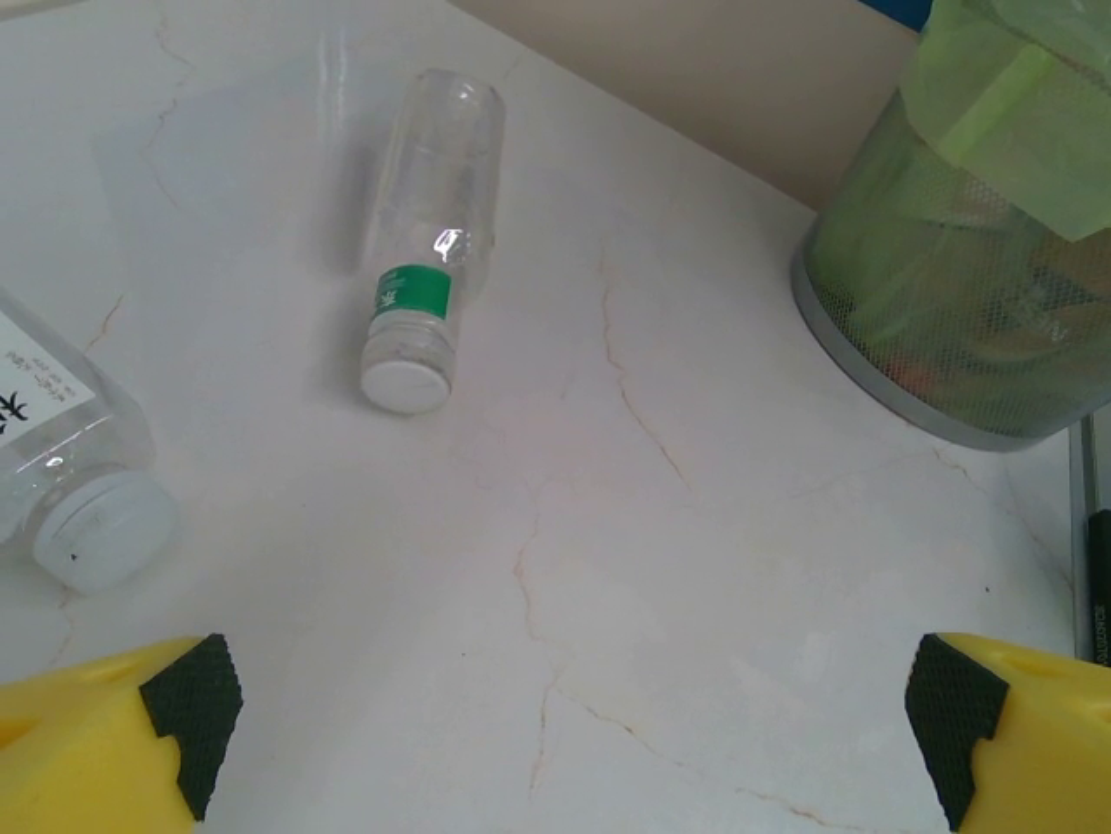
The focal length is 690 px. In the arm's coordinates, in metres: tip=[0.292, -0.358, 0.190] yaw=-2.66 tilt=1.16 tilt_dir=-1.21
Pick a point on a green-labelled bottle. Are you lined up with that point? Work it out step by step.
Green-labelled bottle: at (426, 261)
Going straight down, the gripper lands: below the picture
Gap right in the picture ≈ -0.034 m
Gap up in the picture ≈ 0.222 m
Picture right, in the arm's axes = (cos(yaw), sin(yaw)) = (cos(-2.66), sin(-2.66)) = (-0.886, -0.463)
Picture up, in the arm's axes = (-sin(yaw), cos(yaw)) = (0.463, -0.886)
Move = gap right × picture right + gap up × picture up = -0.034 × (-0.886, -0.463) + 0.222 × (0.463, -0.886) = (0.133, -0.181) m
Goal = tip + move = (0.292, -0.358) + (0.133, -0.181) = (0.425, -0.539) m
Length of the move = √(0.133² + (-0.181)²) = 0.225 m
Lined up (within 0.02 m)? 0.225 ≥ 0.02, so no
